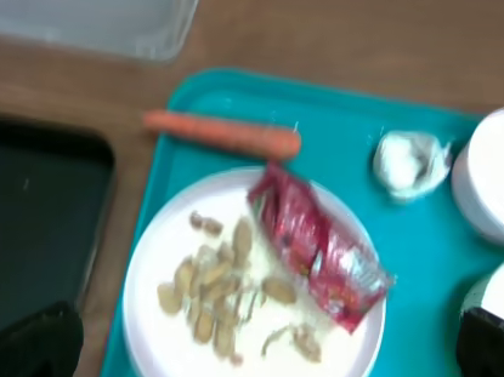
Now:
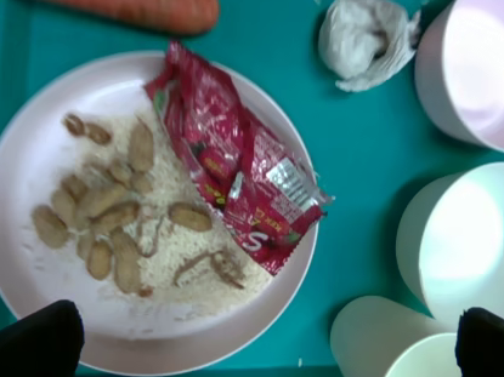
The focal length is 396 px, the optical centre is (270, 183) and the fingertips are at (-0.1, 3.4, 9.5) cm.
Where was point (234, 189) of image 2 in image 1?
[315, 264]
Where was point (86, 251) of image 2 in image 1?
[195, 316]
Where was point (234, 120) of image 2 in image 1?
[313, 217]
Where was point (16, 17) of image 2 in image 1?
[167, 151]
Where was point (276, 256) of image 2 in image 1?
[351, 319]
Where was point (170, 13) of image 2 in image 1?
[268, 145]
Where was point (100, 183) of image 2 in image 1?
[211, 262]
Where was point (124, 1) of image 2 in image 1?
[239, 138]
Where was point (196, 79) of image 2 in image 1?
[286, 186]
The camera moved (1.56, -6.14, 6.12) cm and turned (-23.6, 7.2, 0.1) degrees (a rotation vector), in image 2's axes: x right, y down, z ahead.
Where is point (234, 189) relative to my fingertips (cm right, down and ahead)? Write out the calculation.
Match in image 1: (315, 264)
Lens distortion: small
Without the rotation = (315, 264) rotated by (23.6, -7.2, -0.1) degrees = (264, 98)
Shift in y = 98 − 189 = -91 px
Pixels from centre = 98 − 183 = -85 px
Depth = (focal length × move down − pixels from centre × move ahead) ÷ shift = (396 × (-6.14) − (-85) × 6.12) ÷ (-91) = (-2431.44 − (-520.2)) ÷ (-91) = -1911.24 ÷ (-91) = 21.0 cm
Right of the camera = (x − centre x) × depth ÷ focal length = (234 − 270) × 21.0 ÷ 396 = -1.9 cm
Down from the camera = (y − centre y) × depth ÷ focal length = (189 − 183) × 21.0 ÷ 396 = 0.3 cm
From the fingertips = (right, down, depth) − fingertips = (-1.9, 0.3, 21.0) − (-0.1, 3.4, 9.5) = (-1.8, -3.1, 11.5) cm
Is that point where the fingertips would close? no
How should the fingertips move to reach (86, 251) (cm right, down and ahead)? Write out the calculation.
Match in image 1: (195, 316)
Lens distortion: small
Without the rotation = (195, 316) rotated by (23.6, -7.2, -0.1) degrees = (146, 150)
Shift in y = 150 − 251 = -101 px
Pixels from centre = 150 − 183 = -33 px
Depth = (focal length × move down − pixels from centre × move ahead) ÷ shift = (396 × (-6.14) − (-33) × 6.12) ÷ (-101) = (-2431.44 − (-201.96)) ÷ (-101) = -2229.48 ÷ (-101) = 22.1 cm
Right of the camera = (x − centre x) × depth ÷ focal length = (86 − 270) × 22.1 ÷ 396 = -10.3 cm
Down from the camera = (y − centre y) × depth ÷ focal length = (251 − 183) × 22.1 ÷ 396 = 3.8 cm
From the fingertips = (right, down, depth) − fingertips = (-10.3, 3.8, 22.1) − (-0.1, 3.4, 9.5) = (-10.2, 0.4, 12.6) cm
Is that point where the fingertips would close? no
